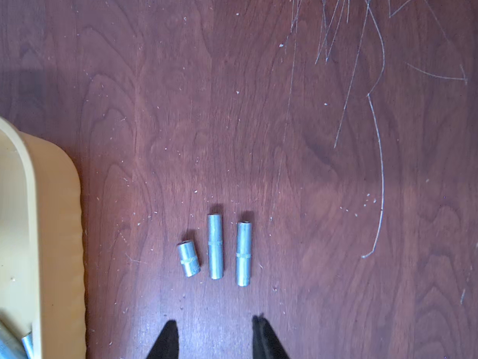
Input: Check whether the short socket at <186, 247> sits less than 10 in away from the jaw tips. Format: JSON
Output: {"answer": true}
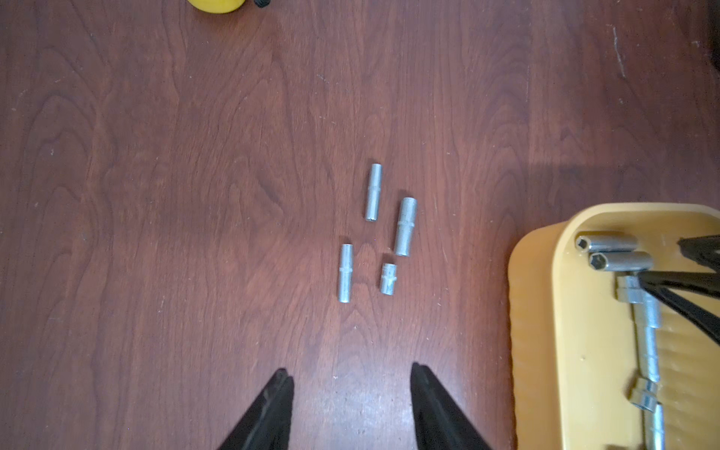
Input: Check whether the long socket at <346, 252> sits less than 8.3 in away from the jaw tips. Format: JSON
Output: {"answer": true}
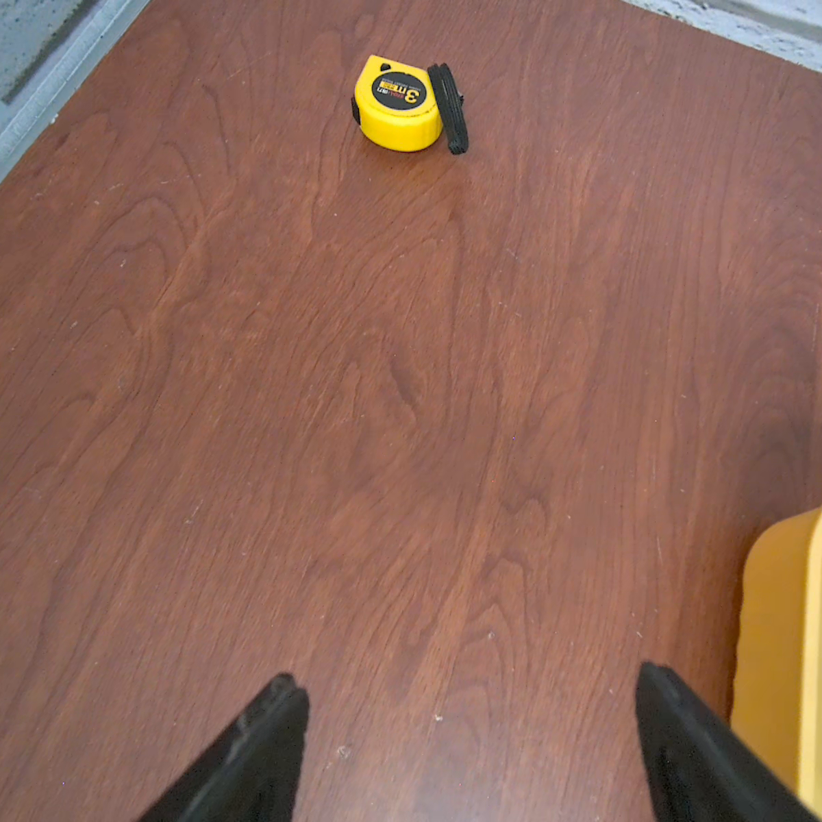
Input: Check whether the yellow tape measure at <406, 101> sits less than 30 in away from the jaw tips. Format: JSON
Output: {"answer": true}
